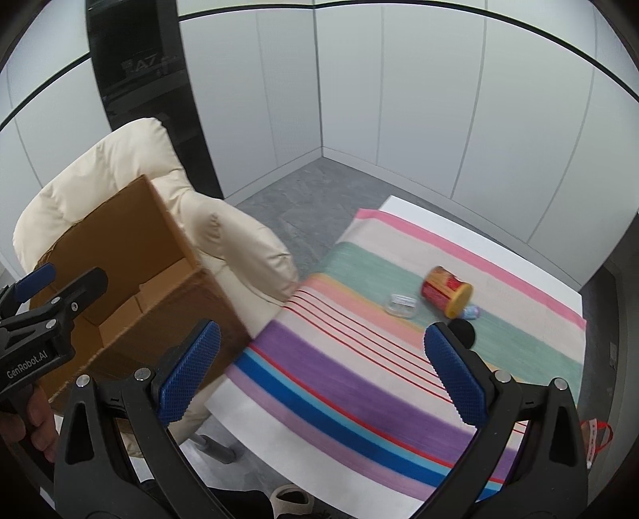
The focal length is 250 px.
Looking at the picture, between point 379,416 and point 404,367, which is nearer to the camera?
point 379,416

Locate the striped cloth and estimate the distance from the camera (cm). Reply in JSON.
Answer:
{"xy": [360, 351], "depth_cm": 31.3}

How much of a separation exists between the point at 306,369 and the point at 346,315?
0.323 ft

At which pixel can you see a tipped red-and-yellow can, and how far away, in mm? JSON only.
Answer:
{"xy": [446, 292], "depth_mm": 299}

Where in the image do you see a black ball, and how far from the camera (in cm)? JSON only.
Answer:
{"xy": [463, 331], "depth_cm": 30.4}

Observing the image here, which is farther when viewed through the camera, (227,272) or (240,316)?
(227,272)

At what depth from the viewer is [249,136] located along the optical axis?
1.12 m

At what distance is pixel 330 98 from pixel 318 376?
142.0 centimetres

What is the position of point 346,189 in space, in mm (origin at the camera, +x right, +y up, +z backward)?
(141, 349, -1331)

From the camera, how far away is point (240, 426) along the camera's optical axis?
24.6 cm

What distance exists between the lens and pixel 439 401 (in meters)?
0.25

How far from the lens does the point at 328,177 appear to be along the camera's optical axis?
142.7 centimetres

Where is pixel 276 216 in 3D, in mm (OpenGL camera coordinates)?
(-219, 179, -1213)

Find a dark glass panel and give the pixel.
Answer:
[136, 72]

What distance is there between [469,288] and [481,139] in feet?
2.90

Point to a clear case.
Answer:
[400, 306]

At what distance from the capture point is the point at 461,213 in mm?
1110

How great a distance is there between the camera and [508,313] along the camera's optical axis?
32.1cm

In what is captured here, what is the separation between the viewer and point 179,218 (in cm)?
49.9

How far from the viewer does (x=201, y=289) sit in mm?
216

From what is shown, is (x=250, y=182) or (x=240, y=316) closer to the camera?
(x=240, y=316)

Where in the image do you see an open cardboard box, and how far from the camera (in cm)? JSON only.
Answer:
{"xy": [132, 248], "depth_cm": 37.1}

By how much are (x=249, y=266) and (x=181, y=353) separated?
33.6 centimetres
